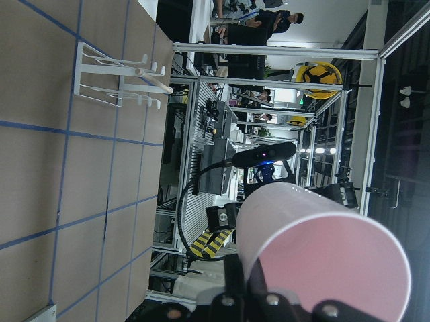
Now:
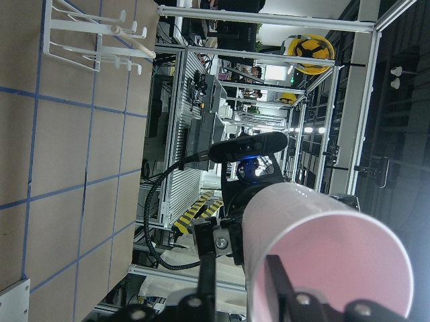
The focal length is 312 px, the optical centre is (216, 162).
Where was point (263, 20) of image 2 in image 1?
[270, 52]
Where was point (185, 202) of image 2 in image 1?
[198, 227]
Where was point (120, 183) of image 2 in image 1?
[138, 209]
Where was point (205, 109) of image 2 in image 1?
[217, 134]
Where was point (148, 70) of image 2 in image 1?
[164, 103]
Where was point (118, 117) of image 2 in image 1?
[137, 147]
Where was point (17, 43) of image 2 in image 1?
[51, 88]
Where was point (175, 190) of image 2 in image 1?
[189, 214]
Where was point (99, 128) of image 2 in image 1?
[120, 158]
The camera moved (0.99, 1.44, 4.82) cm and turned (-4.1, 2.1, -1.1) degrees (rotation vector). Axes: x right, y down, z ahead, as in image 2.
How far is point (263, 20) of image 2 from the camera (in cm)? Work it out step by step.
Match in image 1: (270, 52)
Lens distortion: small
With the camera's turn undone = (270, 52) rotated by (4.1, -2.1, 1.1) degrees = (262, 28)
Disparity in y = 28 - 20 = 8 px, too small to triangulate
Estimated depth ≈ 131.8 cm
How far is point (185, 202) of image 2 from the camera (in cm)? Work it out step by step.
Match in image 1: (198, 227)
Lens distortion: small
With the camera's turn undone = (198, 227) rotated by (4.1, -2.1, 1.1) degrees = (186, 204)
Disparity in y = 204 - 202 = 2 px, too small to triangulate
Estimated depth ≈ 258.2 cm
